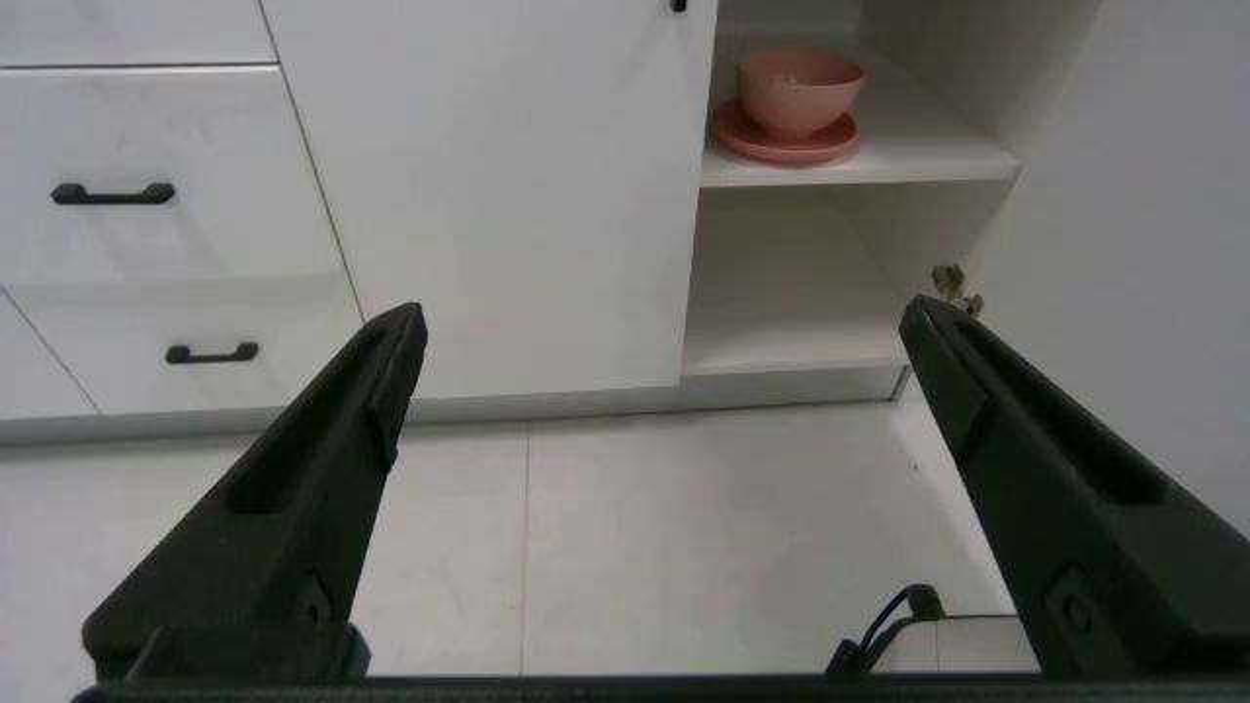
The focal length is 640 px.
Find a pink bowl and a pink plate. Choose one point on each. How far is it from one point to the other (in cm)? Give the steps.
Pink bowl: pixel (801, 104), depth: about 69.9 cm
Pink plate: pixel (735, 129), depth: about 73.9 cm
Offset in the image plane: about 6.7 cm
Depth offset = 73.9 - 69.9 = 4.0 cm
Straight-line distance = sqrt(offset in the image plane^2 + depth offset^2) = sqrt(6.7^2 + 4.0^2) = 7.8 cm
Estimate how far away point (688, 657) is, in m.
0.718
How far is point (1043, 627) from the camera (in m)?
0.089
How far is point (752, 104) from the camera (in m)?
0.729
